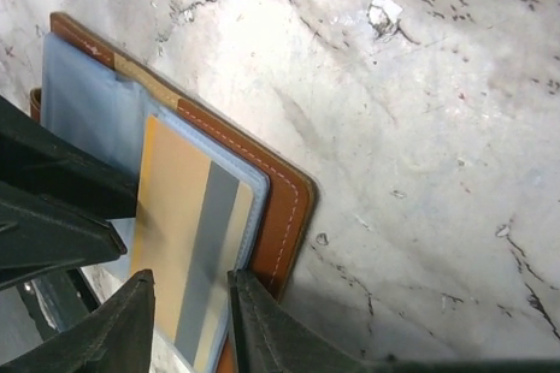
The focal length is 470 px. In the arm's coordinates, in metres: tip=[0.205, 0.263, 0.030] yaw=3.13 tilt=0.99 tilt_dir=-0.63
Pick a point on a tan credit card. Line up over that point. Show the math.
Tan credit card: pixel (193, 209)
Going straight down, the gripper lands at: (216, 271)
Gap right in the image: about -0.011 m
Gap up in the image: about 0.018 m
Image right, in the arm's axes = (cos(yaw), sin(yaw)) = (cos(3.13), sin(3.13)) = (-1.000, 0.012)
Image up, in the arm's axes = (-sin(yaw), cos(yaw)) = (-0.012, -1.000)
Move = gap right * image right + gap up * image up = -0.011 * (-1.000, 0.012) + 0.018 * (-0.012, -1.000) = (0.011, -0.018) m
Goal = tip + move = (0.205, 0.263) + (0.011, -0.018) = (0.216, 0.245) m
Distance to move = sqrt(0.011^2 + (-0.018)^2) = 0.021 m
Lined up before moving (within 0.02 m)? 0.021 >= 0.02, so no
